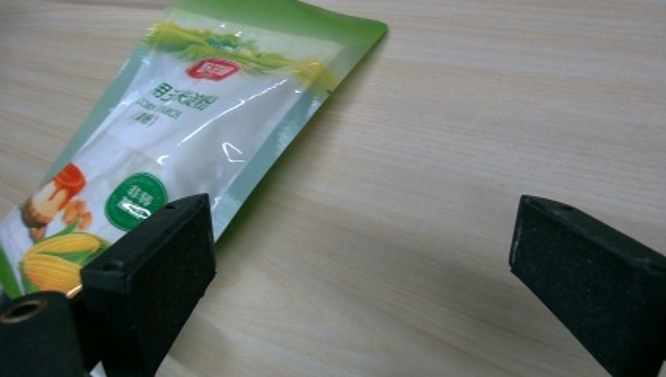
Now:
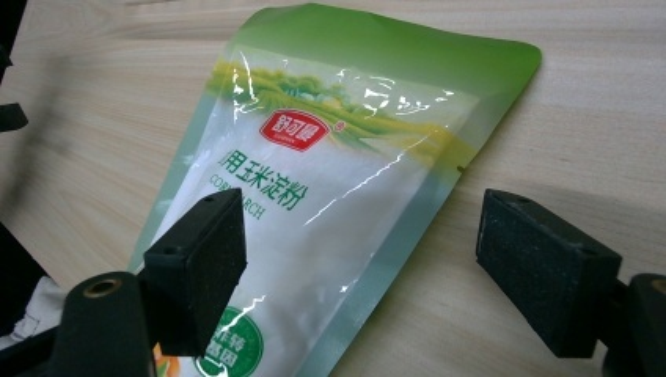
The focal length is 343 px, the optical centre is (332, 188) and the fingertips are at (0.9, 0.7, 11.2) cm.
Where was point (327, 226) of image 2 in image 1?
[229, 121]
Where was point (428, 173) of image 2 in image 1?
[306, 90]
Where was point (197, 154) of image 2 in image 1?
[126, 95]
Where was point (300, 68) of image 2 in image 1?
[225, 28]
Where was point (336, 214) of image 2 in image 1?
[237, 111]
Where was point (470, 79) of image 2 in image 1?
[340, 36]
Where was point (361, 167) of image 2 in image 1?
[259, 85]
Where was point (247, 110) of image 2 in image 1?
[177, 59]
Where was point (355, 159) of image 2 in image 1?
[256, 81]
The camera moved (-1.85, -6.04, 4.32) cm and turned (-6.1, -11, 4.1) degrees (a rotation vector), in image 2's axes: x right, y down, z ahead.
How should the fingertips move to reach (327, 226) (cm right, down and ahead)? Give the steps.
Match in image 1: (229, 121)
Lens distortion: small
Without the rotation = (229, 121) rotated by (6.1, 11, -4.1) degrees = (290, 91)
Disparity in y = 91 - 226 = -135 px
Pixels from centre = 91 - 188 = -97 px
Depth = (focal length * move down - pixels from centre * move ahead) / disparity = (343 * (-6.04) - (-97) * 4.32) / (-135) = (-2071.72 - (-419.04)) / (-135) = -1652.68 / (-135) = 12.2 cm
Right of the camera = (x - centre x) * depth / focal length = (327 - 332) * 12.2 / 343 = -0.2 cm
Down from the camera = (y - centre y) * depth / focal length = (226 - 188) * 12.2 / 343 = 1.4 cm
Offset = (right, down, depth) - fingertips = (-0.2, 1.4, 12.2) - (0.9, 0.7, 11.2) = (-1.1, 0.7, 1.0) cm
Between the fingers? maybe
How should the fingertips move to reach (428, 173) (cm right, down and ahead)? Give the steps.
Match in image 1: (306, 90)
Lens distortion: small
Without the rotation = (306, 90) rotated by (6.1, 11, -4.1) degrees = (364, 49)
Disparity in y = 49 - 173 = -124 px
Pixels from centre = 49 - 188 = -139 px
Depth = (focal length * move down - pixels from centre * move ahead) / disparity = (343 * (-6.04) - (-139) * 4.32) / (-124) = (-2071.72 - (-600.48)) / (-124) = -1471.24 / (-124) = 11.9 cm
Right of the camera = (x - centre x) * depth / focal length = (428 - 332) * 11.9 / 343 = 3.3 cm
Down from the camera = (y - centre y) * depth / focal length = (173 - 188) * 11.9 / 343 = -0.5 cm
Offset = (right, down, depth) - fingertips = (3.3, -0.5, 11.9) - (0.9, 0.7, 11.2) = (2.4, -1.2, 0.7) cm
Between the fingers? maybe
